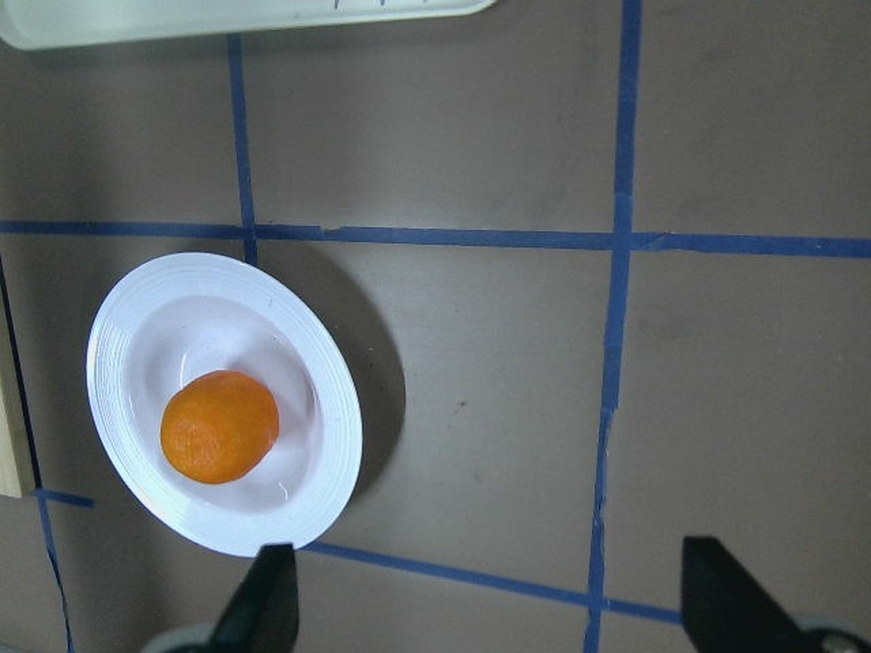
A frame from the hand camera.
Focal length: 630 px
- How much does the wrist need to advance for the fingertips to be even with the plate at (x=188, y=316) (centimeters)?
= 28.7
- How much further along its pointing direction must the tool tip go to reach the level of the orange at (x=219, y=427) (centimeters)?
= 23.3
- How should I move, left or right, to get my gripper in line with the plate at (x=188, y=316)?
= left
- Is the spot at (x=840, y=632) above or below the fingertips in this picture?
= below
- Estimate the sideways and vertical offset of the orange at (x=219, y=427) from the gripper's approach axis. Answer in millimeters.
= 149 left; 32 down
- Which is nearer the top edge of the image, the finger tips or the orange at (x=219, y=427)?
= the orange at (x=219, y=427)
